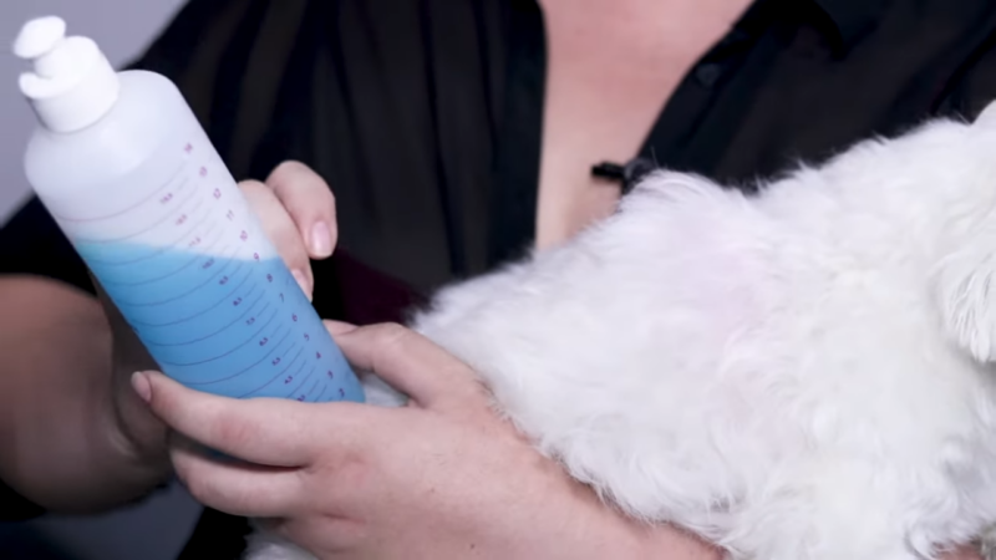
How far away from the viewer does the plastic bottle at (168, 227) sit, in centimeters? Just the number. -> 57.0
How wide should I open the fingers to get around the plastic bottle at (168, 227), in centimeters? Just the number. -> 7.0
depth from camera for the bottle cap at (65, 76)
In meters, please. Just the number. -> 0.539
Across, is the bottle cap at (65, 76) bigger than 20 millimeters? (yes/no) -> yes
